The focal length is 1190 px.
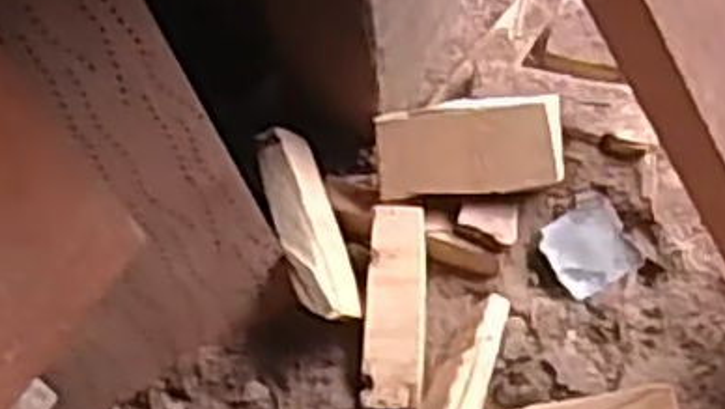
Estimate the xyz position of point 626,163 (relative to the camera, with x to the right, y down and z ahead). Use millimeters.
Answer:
(175, -27, 778)

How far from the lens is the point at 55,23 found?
590 millimetres

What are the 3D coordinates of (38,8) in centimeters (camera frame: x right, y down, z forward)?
(-15.8, -9.6, 58.2)

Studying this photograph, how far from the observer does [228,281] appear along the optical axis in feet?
2.369

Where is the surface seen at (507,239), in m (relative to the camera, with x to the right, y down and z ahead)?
(0.094, 0.023, 0.767)

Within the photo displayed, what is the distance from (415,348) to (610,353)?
12.5cm

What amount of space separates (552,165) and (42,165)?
13.40 inches

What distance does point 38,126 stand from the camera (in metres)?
0.534

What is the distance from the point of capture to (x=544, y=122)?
748 millimetres

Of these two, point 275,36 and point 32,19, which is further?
point 275,36

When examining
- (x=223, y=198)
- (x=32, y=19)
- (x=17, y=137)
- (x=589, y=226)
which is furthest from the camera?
(x=589, y=226)

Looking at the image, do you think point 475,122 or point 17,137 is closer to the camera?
point 17,137

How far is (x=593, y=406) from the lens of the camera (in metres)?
0.716

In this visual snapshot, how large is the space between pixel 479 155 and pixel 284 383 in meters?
0.188

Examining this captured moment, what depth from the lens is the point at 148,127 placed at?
643mm

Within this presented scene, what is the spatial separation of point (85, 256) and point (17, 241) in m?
0.045

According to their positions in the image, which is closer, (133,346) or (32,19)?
(32,19)

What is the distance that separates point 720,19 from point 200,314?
0.364 m

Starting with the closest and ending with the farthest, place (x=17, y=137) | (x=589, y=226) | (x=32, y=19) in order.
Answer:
1. (x=17, y=137)
2. (x=32, y=19)
3. (x=589, y=226)

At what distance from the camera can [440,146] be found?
754 mm

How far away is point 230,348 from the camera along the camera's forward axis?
2.443ft

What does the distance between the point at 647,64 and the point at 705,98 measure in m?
0.032

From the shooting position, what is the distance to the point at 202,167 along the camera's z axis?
2.195ft
